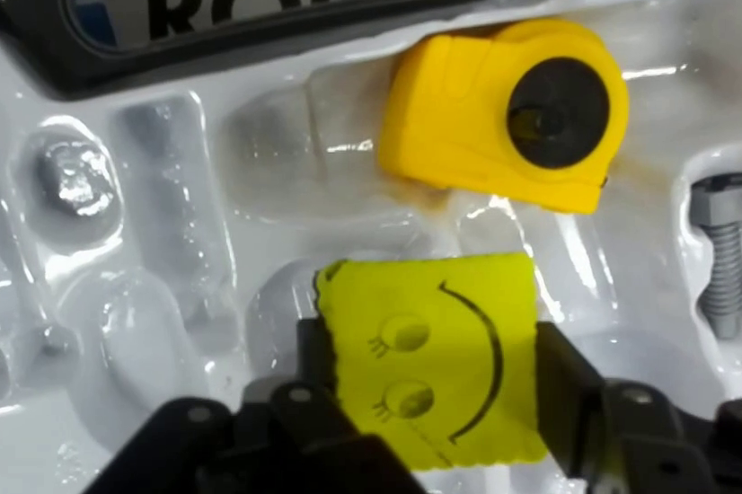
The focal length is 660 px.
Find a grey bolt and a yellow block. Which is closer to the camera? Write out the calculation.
Grey bolt: at (723, 199), depth: about 18.6 cm
Yellow block: at (431, 321), depth: about 15.7 cm
Compare the depths: 15.7 < 18.6
Closer to the camera: yellow block
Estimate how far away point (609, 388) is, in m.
0.128
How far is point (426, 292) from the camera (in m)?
0.158
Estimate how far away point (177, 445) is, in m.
0.108
